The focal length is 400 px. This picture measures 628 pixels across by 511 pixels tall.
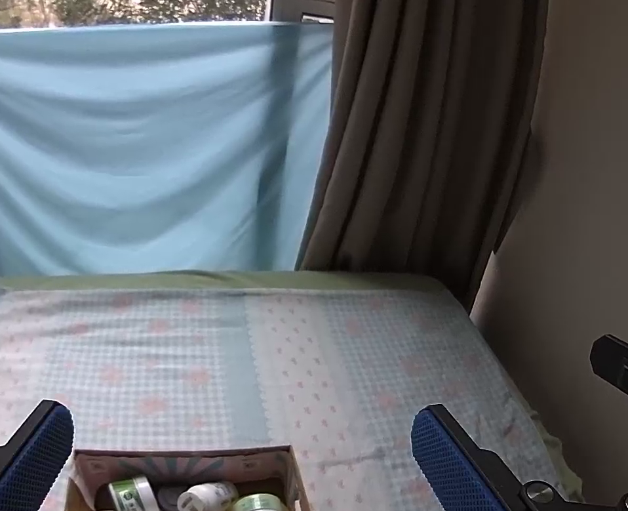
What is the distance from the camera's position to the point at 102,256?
3.628 ft

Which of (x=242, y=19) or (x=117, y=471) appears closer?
(x=117, y=471)

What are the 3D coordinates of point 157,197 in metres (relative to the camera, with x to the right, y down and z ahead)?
(-0.436, -0.171, 1.073)

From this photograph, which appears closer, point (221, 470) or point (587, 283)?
point (221, 470)

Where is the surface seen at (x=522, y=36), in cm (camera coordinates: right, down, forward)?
(57.2, -57.6, 84.7)

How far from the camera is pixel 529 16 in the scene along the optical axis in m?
0.811

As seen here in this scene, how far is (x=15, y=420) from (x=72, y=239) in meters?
0.667

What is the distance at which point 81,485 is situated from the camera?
16.30 inches

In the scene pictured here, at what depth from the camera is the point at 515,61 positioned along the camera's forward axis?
877mm

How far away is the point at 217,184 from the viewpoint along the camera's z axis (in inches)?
43.69

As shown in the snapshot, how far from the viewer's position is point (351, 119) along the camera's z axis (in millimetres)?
906

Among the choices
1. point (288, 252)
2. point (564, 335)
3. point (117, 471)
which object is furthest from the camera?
point (288, 252)

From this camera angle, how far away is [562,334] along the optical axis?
882 millimetres

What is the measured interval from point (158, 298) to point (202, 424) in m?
0.345

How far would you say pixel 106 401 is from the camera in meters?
0.613

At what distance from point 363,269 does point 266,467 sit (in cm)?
70.9

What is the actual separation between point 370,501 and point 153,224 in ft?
3.042

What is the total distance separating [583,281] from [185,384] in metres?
0.927

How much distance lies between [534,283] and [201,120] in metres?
0.993

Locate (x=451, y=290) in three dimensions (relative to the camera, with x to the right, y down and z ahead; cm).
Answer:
(43.5, 10.0, 121.4)

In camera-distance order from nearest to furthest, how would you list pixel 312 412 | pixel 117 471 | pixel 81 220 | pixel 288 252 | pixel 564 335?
pixel 117 471 → pixel 312 412 → pixel 564 335 → pixel 81 220 → pixel 288 252

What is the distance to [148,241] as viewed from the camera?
112.9 cm

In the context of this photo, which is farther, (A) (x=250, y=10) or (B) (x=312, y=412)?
(A) (x=250, y=10)
